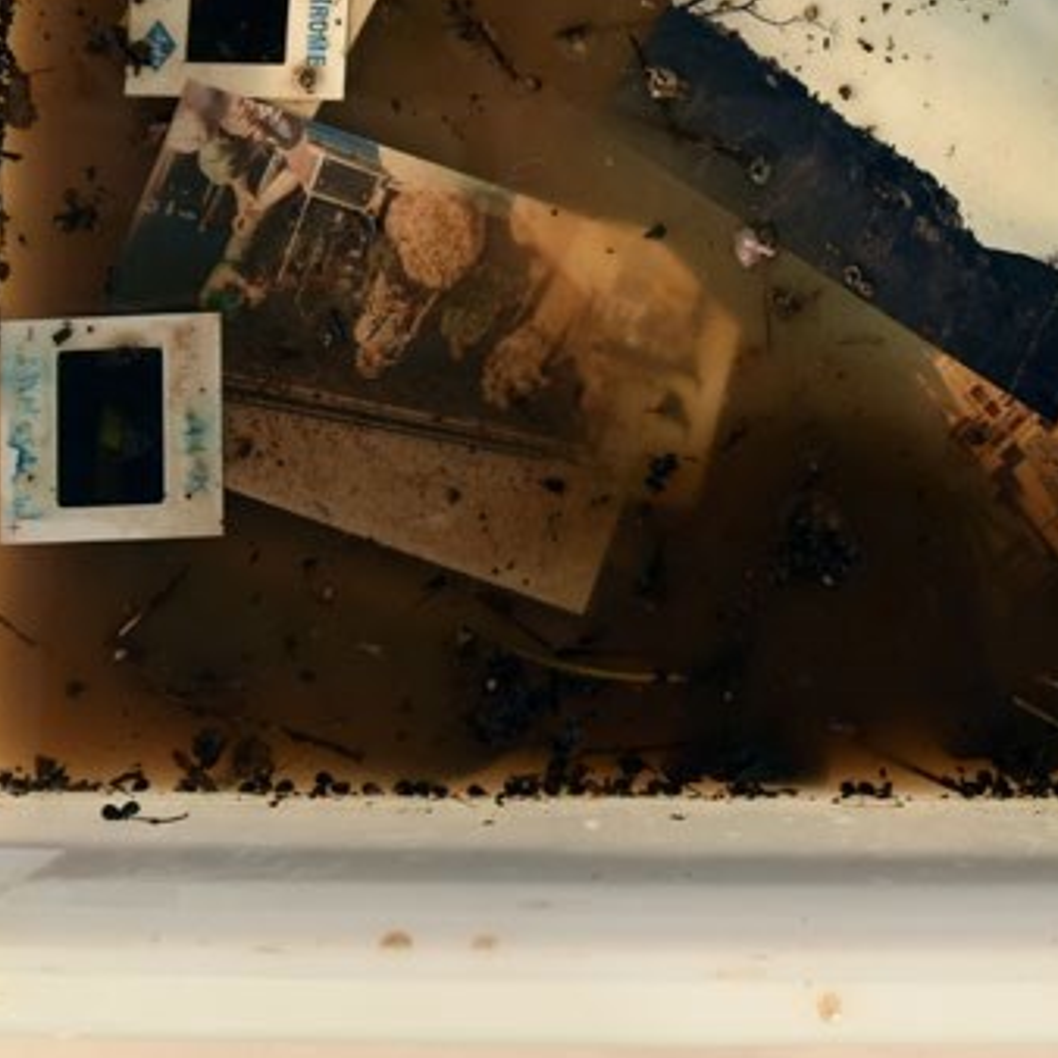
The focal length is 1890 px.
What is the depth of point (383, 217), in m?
0.442
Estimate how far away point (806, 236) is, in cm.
44.3
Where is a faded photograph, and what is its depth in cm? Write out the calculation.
Pixel: (427, 345)
Opposite edges: (145, 195), (696, 483)
Span in pixels = √((696 − 145)² + (483 − 195)²) = 622 px
Real span ≈ 14.5 cm
Distance = focal length × real span ÷ span in pixels = 1890 × 14.5 ÷ 622 = 44.1 cm
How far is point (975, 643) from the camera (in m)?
0.433
